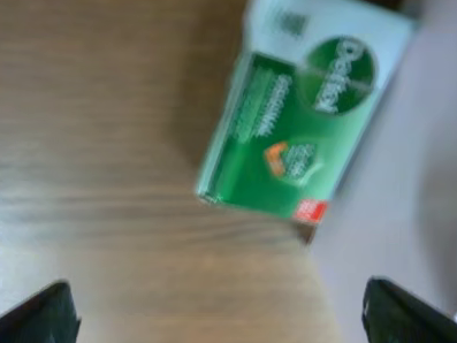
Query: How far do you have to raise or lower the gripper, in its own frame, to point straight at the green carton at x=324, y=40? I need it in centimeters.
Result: up by 5.5 centimeters
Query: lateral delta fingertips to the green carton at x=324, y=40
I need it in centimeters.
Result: right by 3.4 centimeters
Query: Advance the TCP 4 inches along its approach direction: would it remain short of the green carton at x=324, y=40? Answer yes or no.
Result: no
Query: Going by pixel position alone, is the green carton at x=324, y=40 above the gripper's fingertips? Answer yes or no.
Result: yes
